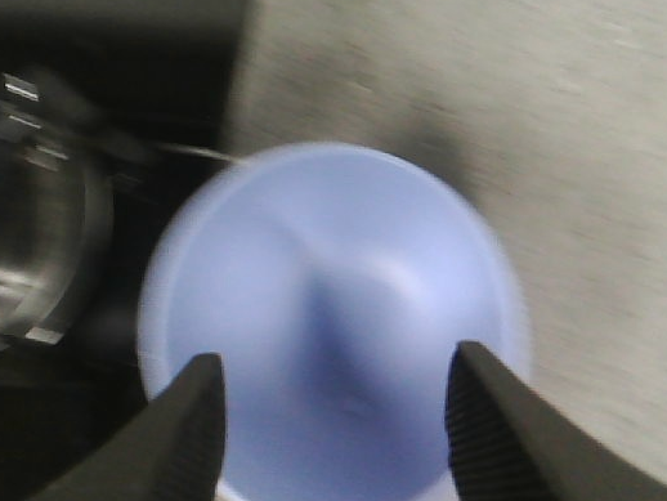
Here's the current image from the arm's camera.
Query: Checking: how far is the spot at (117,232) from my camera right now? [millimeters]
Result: Approximately 356mm.
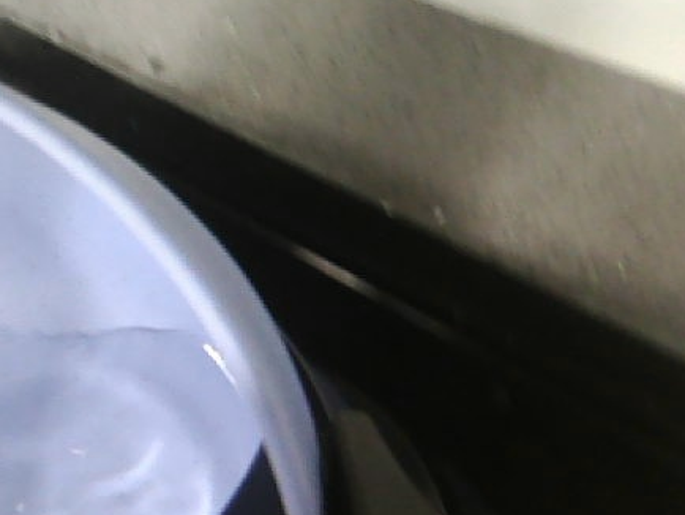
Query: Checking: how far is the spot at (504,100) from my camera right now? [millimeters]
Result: Approximately 362mm.
